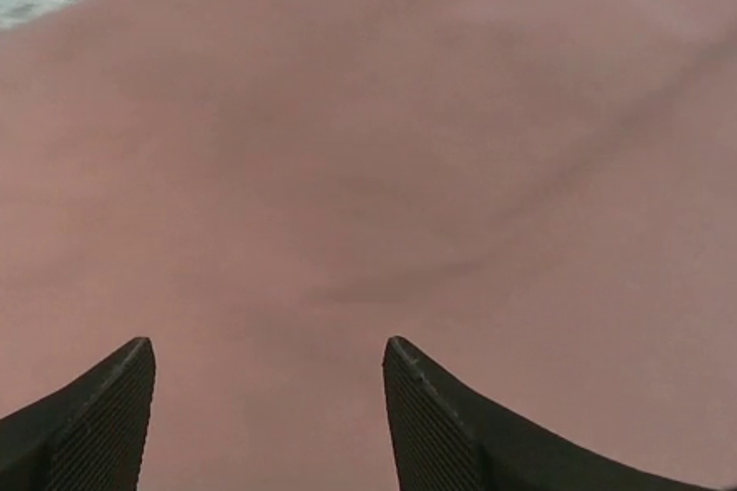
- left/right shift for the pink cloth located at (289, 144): 0.9 cm right
